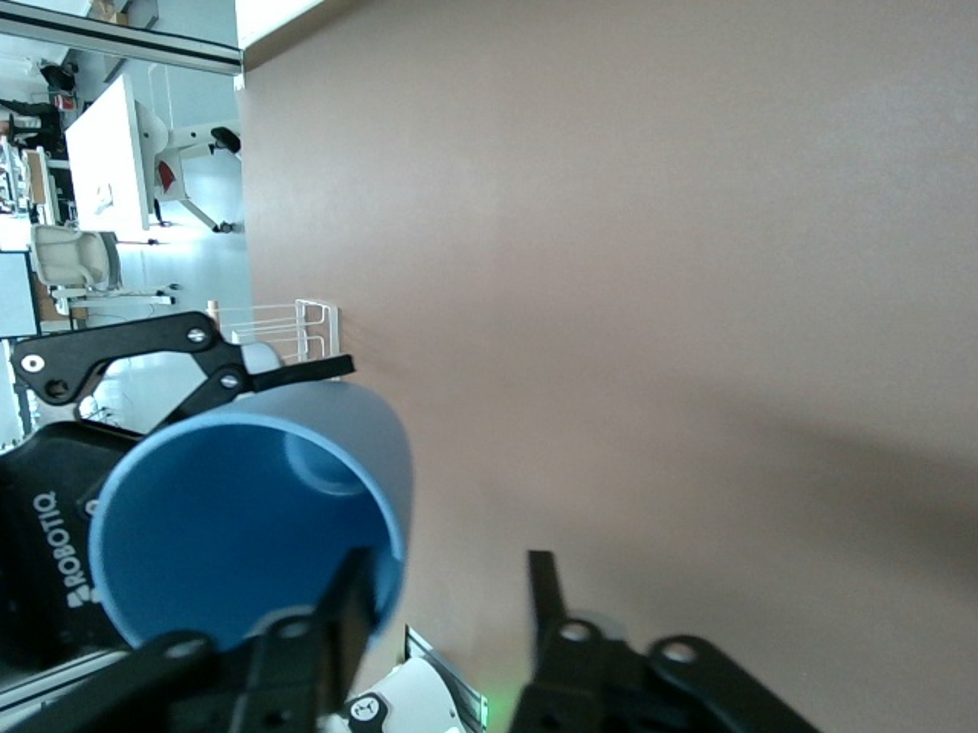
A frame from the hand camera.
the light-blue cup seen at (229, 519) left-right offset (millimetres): 78 to the left
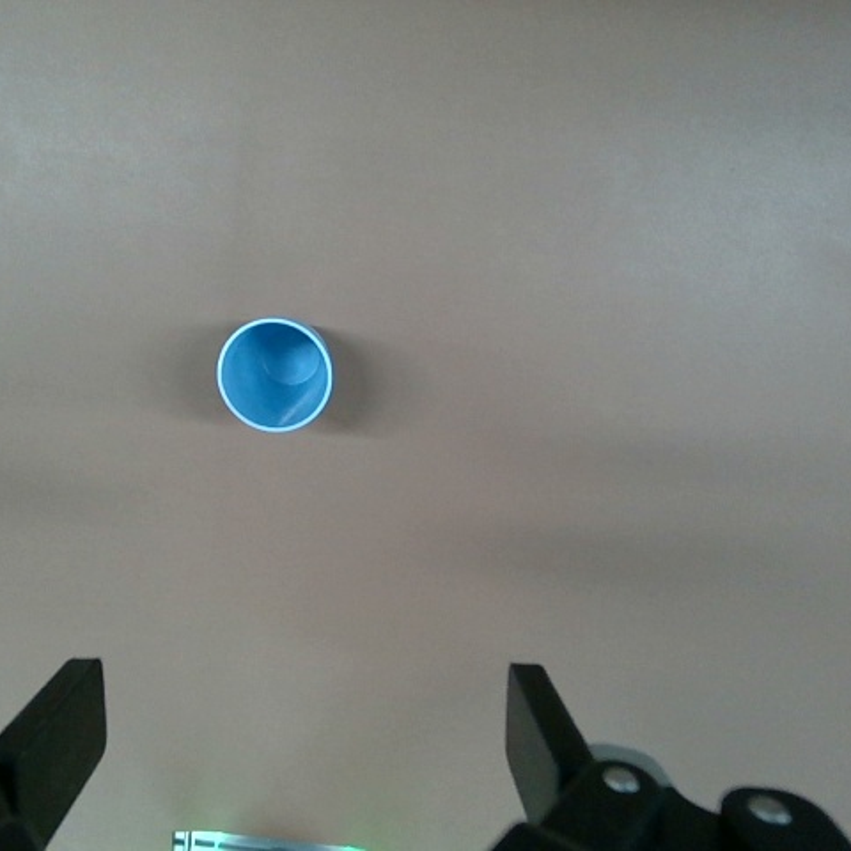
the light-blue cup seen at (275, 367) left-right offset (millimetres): 53 to the left
